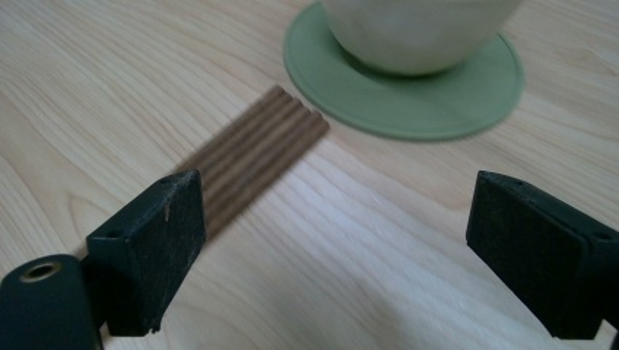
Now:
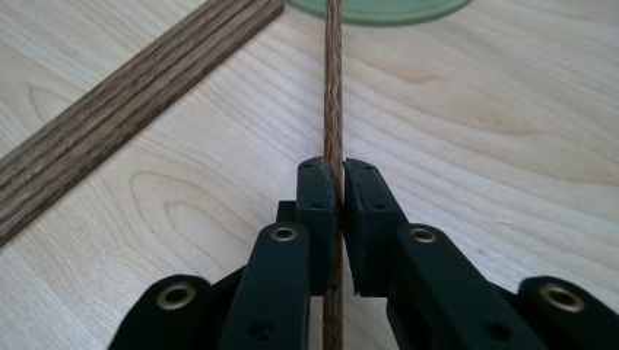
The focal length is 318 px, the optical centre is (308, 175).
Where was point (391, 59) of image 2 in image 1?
[429, 179]
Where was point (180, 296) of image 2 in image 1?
on the gripper
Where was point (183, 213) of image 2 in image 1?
out of view
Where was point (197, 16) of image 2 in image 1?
[238, 127]
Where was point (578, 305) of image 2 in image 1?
on the gripper
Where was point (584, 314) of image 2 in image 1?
on the gripper
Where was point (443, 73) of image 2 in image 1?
hidden
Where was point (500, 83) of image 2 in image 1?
hidden
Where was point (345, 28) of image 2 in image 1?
[382, 143]
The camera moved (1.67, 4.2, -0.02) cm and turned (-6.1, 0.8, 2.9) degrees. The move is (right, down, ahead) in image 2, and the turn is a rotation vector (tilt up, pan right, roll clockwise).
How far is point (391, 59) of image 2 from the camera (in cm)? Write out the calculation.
Match in image 1: (429, 179)
Lens distortion: small
Corrected for the turn = (429, 179) rotated by (6.1, -0.8, -2.9) degrees = (424, 139)
Shift in y = 139 - 59 = 80 px
Pixels from centre = 139 - 175 = -36 px
Depth = (focal length × move down - pixels from centre × move ahead) / shift = (318 × 4.2 - (-36) × (-0.02)) / 80 = (1335.6 - 0.72) / 80 = 1334.88 / 80 = 16.7 cm
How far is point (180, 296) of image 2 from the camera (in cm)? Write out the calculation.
Match in image 1: it moves with the camera, so can't triangulate
Depth ≈ 6.2 cm
